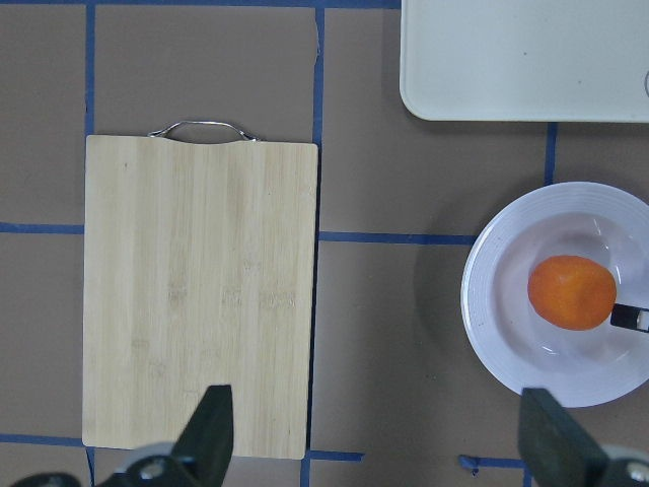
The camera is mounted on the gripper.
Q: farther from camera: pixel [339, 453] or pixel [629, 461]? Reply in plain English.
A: It's pixel [339, 453].
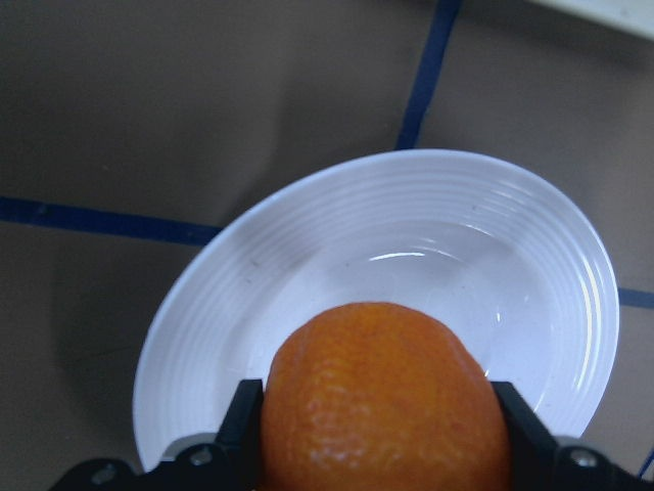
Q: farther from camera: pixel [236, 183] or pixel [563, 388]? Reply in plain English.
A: It's pixel [563, 388].
